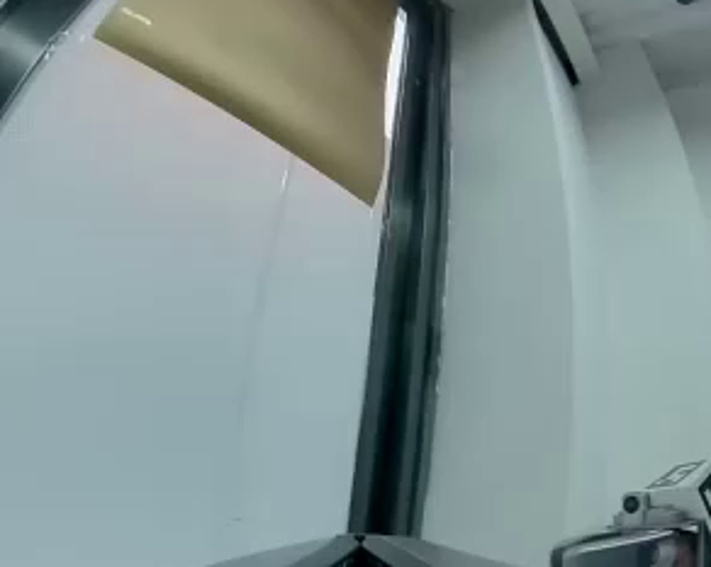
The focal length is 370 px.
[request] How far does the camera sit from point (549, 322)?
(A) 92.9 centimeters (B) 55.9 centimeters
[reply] B
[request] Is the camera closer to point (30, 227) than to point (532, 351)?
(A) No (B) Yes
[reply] B
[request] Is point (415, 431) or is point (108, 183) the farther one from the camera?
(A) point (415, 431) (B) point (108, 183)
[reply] A
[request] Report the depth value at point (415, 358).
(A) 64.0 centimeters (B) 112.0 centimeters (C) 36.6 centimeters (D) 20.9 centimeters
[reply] A
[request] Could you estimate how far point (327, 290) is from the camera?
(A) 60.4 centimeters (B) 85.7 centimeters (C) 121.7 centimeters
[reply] A
